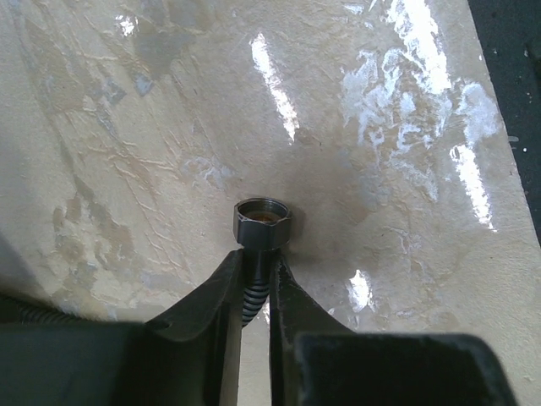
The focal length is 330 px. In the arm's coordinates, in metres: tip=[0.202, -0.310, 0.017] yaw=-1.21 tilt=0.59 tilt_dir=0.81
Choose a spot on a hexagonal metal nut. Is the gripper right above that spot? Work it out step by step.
Hexagonal metal nut: at (262, 220)
Where the gripper would land: (261, 254)
Gap right in the image ≈ 0.005 m
Gap up in the image ≈ 0.023 m
Image right, in the arm's axes = (cos(yaw), sin(yaw)) = (cos(-1.21), sin(-1.21)) = (0.353, -0.936)
Image up, in the arm's axes = (-sin(yaw), cos(yaw)) = (0.936, 0.353)
Move = gap right * image right + gap up * image up = 0.005 * (0.353, -0.936) + 0.023 * (0.936, 0.353) = (0.023, 0.003) m
Target = tip + move = (0.202, -0.310) + (0.023, 0.003) = (0.225, -0.307) m
Distance to move = sqrt(0.023^2 + 0.003^2) = 0.023 m
Lined up (within 0.02 m)? 0.023 >= 0.02, so no
